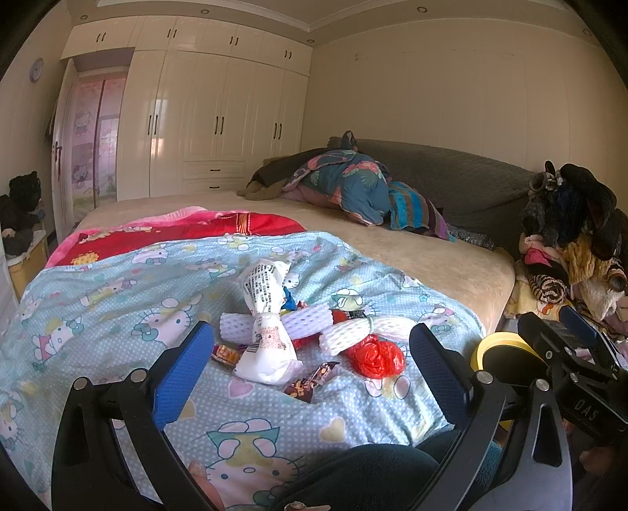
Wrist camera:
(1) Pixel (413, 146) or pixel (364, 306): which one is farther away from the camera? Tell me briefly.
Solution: Out of pixel (413, 146) and pixel (364, 306), the one further from the camera is pixel (413, 146).
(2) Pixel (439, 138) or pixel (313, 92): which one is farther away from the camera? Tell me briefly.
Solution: Out of pixel (439, 138) and pixel (313, 92), the one further from the camera is pixel (313, 92).
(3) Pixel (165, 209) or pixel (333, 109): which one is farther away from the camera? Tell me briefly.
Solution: Out of pixel (165, 209) and pixel (333, 109), the one further from the camera is pixel (333, 109).
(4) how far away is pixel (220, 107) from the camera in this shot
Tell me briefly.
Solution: The estimated depth of pixel (220, 107) from the camera is 2.29 m.
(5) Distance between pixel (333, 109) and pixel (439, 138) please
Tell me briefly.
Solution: The real-world distance between pixel (333, 109) and pixel (439, 138) is approximately 1.49 m.
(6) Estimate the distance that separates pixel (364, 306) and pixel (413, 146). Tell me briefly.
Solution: Taking depth into account, pixel (364, 306) and pixel (413, 146) are 1.90 m apart.
